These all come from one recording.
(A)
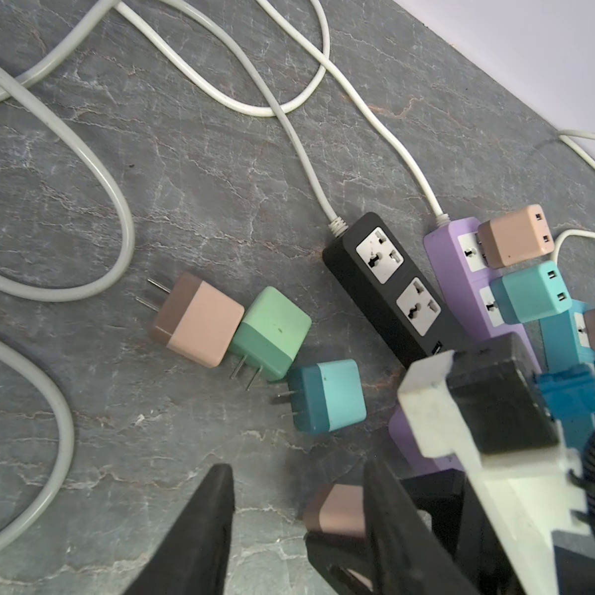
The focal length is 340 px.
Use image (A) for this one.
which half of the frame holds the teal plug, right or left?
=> Right
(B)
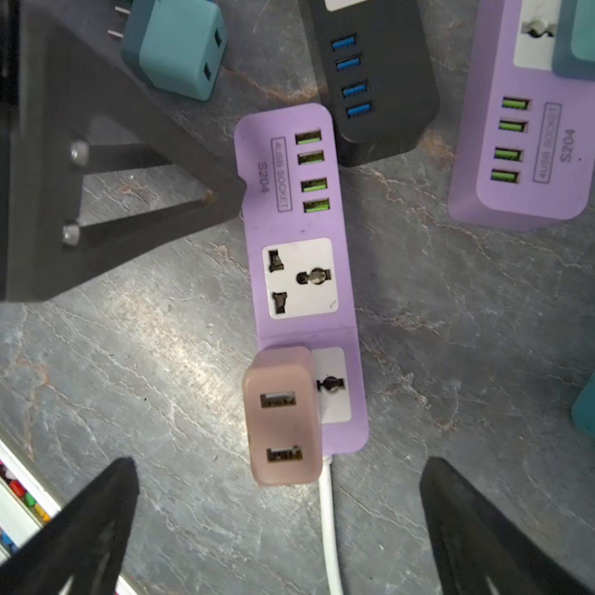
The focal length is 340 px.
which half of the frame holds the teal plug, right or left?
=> Left
